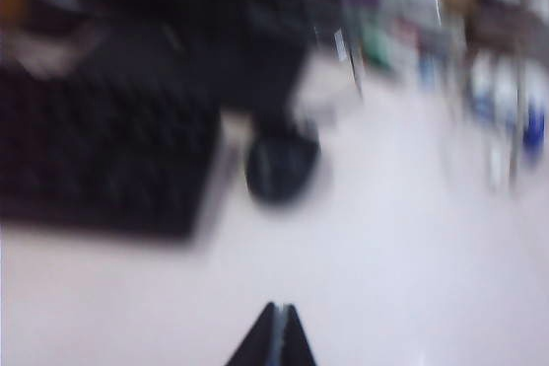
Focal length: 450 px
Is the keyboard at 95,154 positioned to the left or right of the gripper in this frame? Left.
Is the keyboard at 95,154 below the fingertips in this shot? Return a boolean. False.
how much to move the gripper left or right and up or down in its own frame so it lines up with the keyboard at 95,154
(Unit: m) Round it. Left: 0.15 m and down: 0.09 m.
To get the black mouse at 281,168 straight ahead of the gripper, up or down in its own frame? Down.
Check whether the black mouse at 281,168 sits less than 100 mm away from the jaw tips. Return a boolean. False
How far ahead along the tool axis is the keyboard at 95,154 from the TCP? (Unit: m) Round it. 0.20 m.
